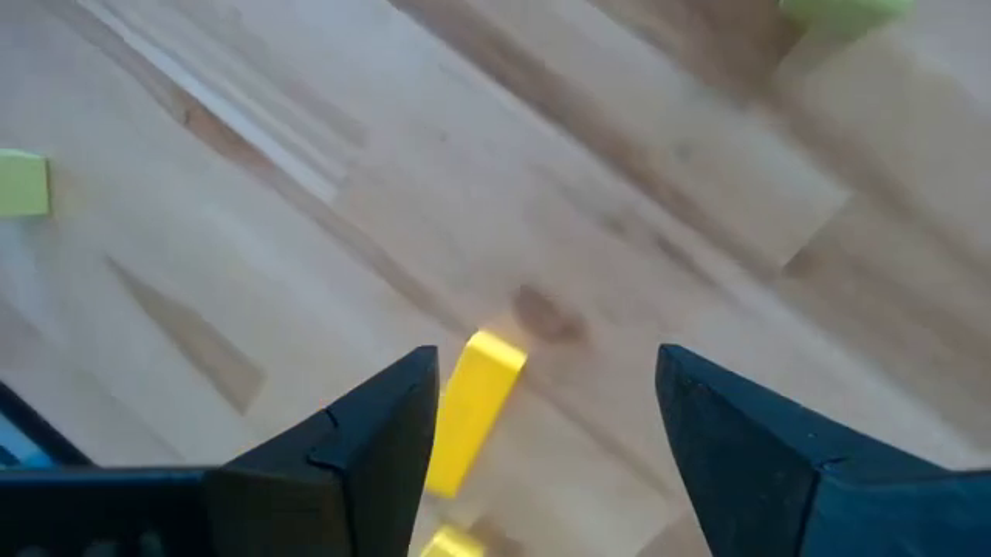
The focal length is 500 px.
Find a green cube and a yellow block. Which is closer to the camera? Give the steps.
Green cube: at (22, 164), depth ~ 25.6 cm
Yellow block: at (490, 362), depth ~ 20.9 cm
Comparison: 20.9 < 25.6
Closer to the camera: yellow block
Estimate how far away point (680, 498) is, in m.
0.216
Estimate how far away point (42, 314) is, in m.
0.287
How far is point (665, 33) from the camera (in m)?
0.183
